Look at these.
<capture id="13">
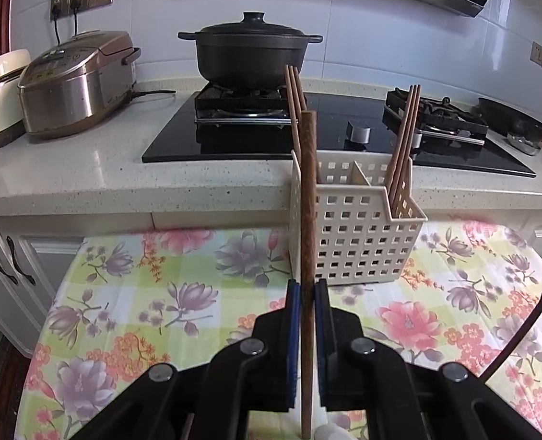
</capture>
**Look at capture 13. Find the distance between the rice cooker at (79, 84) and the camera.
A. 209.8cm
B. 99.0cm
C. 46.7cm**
C

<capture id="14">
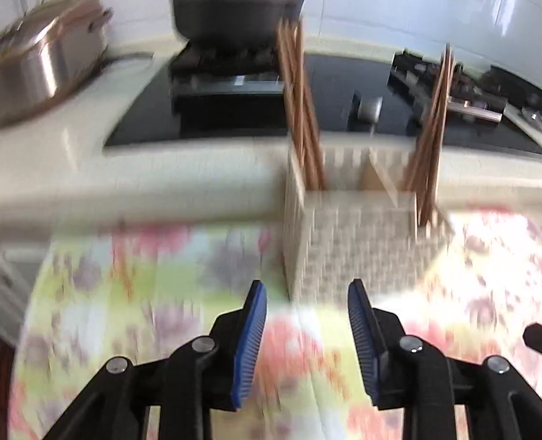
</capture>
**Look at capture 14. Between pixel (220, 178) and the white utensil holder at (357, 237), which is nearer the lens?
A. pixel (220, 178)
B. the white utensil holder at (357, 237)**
B

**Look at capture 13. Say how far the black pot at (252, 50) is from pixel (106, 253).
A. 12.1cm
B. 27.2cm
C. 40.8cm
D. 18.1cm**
C

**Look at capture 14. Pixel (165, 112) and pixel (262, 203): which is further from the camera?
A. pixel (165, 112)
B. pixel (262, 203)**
A

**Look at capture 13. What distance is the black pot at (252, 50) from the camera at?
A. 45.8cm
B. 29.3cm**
A

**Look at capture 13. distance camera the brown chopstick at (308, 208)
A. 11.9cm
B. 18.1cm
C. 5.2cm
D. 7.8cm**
A

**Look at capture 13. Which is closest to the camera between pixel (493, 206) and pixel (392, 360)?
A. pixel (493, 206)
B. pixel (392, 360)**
B

